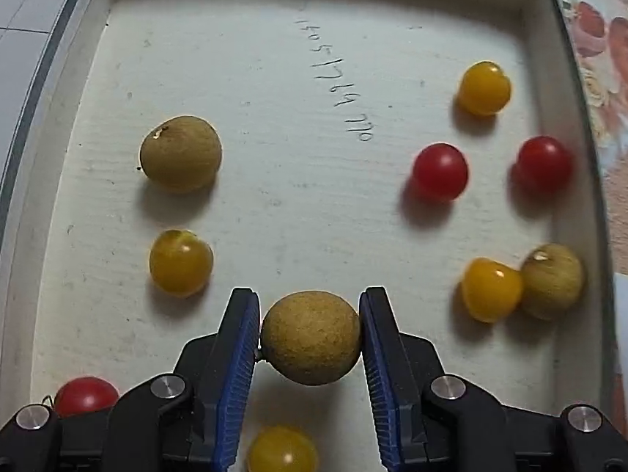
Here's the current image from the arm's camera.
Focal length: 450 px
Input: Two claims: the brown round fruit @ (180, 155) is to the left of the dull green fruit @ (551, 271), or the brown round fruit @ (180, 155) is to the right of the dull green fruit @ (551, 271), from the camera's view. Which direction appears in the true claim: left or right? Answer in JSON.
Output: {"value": "left"}
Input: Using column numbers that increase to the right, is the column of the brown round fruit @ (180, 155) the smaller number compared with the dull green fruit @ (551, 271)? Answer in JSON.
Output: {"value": "yes"}
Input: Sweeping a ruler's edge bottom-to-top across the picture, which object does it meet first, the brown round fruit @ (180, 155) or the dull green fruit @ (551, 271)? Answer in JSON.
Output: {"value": "the dull green fruit"}
